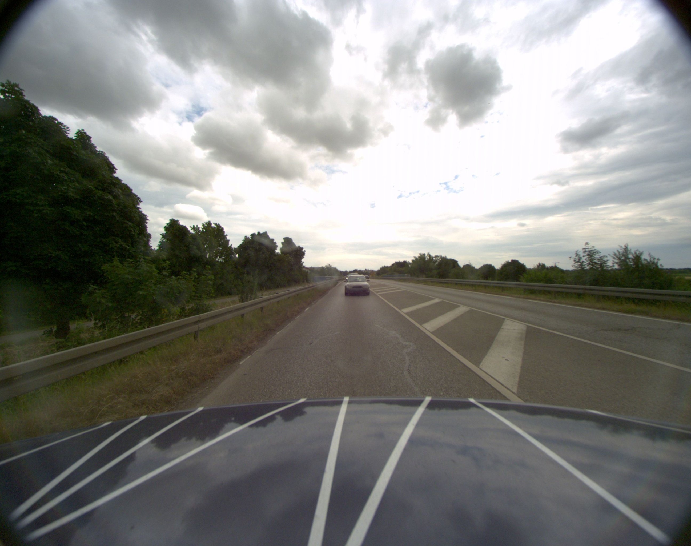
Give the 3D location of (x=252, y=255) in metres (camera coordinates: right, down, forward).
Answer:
(-11.04, -2.40, 28.50)

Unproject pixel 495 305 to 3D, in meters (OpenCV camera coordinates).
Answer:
(6.69, 1.34, 10.88)

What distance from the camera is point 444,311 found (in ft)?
31.7

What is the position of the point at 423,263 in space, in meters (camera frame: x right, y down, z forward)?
(13.03, -2.16, 41.23)

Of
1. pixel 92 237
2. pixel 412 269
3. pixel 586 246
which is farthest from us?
pixel 412 269

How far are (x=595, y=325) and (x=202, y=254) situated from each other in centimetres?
2553

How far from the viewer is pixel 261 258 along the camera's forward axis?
2881cm

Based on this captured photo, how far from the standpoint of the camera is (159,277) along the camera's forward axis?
702cm

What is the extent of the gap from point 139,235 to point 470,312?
12.8 metres

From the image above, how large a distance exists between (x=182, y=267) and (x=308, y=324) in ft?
71.3

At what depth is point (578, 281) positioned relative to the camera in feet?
40.6

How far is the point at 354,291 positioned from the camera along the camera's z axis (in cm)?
1671

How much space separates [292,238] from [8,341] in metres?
30.5

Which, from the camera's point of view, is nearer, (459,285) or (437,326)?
(437,326)

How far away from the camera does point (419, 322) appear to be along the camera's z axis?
25.5 ft

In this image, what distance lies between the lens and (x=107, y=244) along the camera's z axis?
25.0ft

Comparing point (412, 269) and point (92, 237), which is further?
point (412, 269)

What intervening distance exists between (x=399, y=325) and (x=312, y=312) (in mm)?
4183

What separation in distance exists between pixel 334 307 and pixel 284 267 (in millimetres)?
23356

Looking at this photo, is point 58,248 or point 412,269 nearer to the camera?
point 58,248

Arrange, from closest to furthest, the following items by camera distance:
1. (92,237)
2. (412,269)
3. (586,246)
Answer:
(92,237) < (586,246) < (412,269)

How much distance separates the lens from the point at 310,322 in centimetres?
835

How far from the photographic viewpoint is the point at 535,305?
10602mm
